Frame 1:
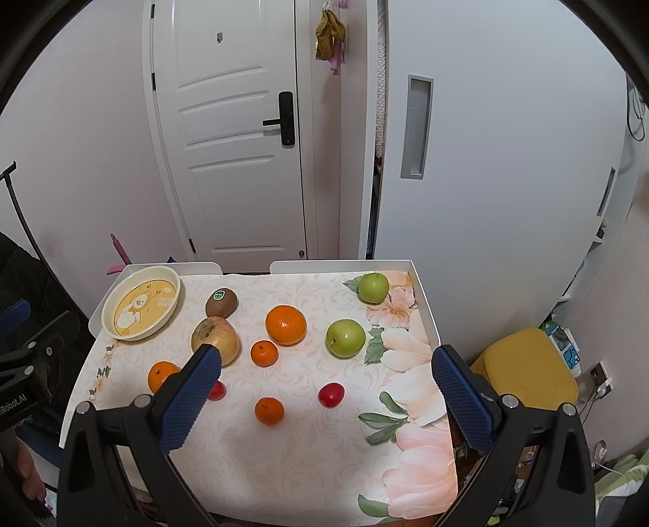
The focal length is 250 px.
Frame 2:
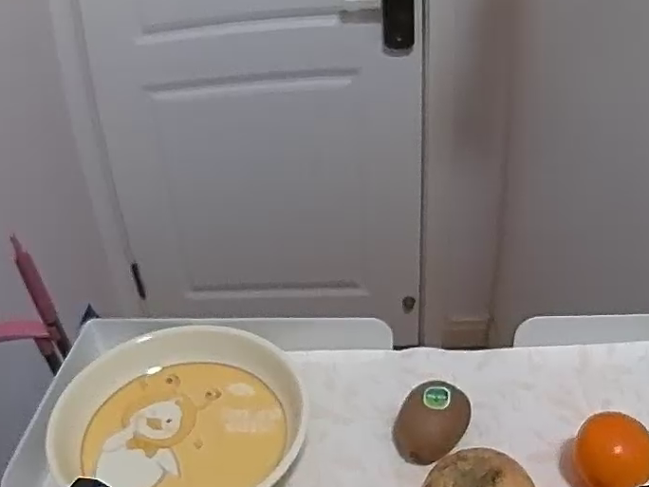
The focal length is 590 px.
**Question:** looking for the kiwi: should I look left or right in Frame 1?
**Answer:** left

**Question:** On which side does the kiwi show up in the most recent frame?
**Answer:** right

